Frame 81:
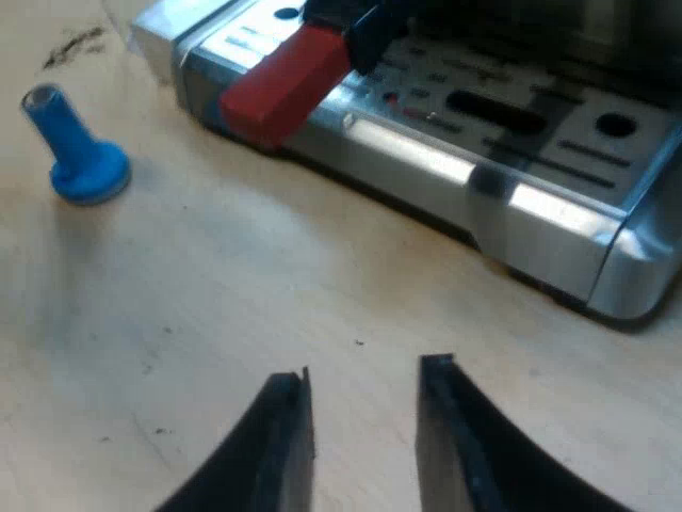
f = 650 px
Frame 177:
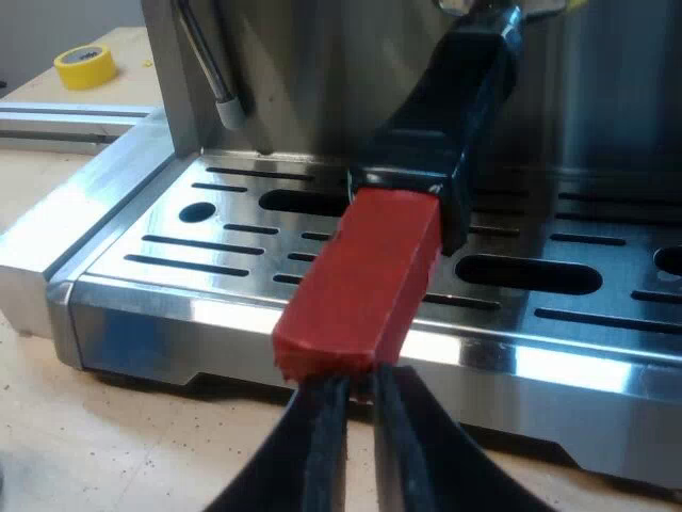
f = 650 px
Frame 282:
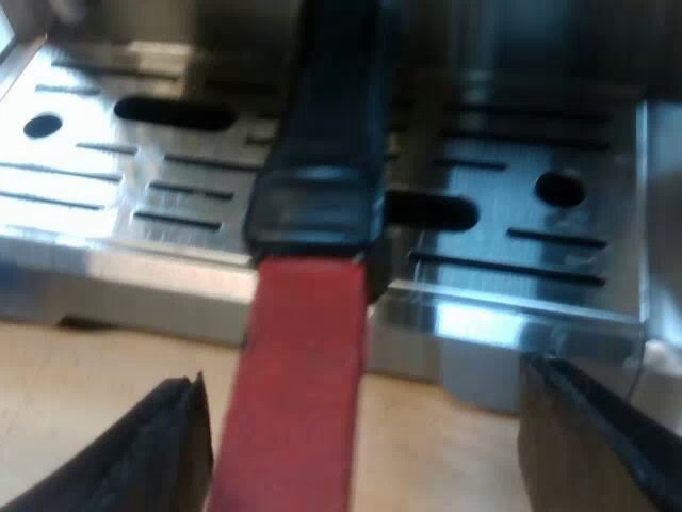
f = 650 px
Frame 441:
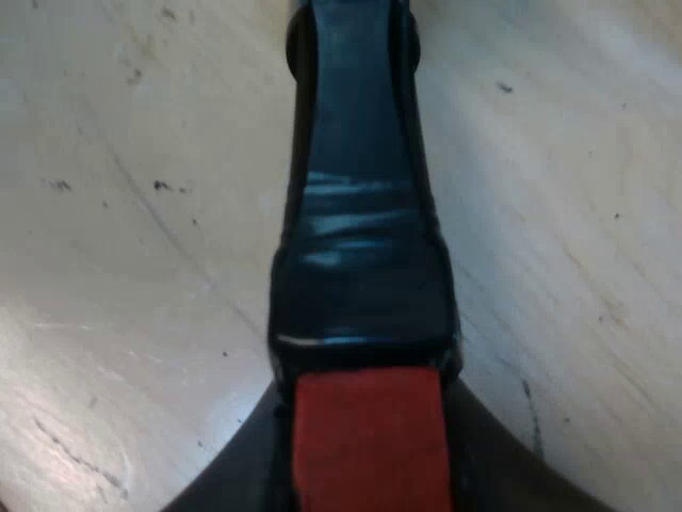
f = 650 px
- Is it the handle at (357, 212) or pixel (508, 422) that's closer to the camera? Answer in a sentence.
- In this photo, of the handle at (357, 212) and pixel (508, 422), the one closer to the camera is the handle at (357, 212).
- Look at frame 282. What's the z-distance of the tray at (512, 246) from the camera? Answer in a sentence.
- The distance between the lens and the tray at (512, 246) is 23.1 cm.
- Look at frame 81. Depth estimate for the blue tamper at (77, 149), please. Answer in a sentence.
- The distance from the camera to the blue tamper at (77, 149) is 40.2 cm.
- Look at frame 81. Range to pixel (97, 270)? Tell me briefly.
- The distance between the lens and pixel (97, 270) is 38.5 cm.
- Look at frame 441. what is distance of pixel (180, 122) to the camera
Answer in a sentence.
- The estimated depth of pixel (180, 122) from the camera is 19.0 cm.
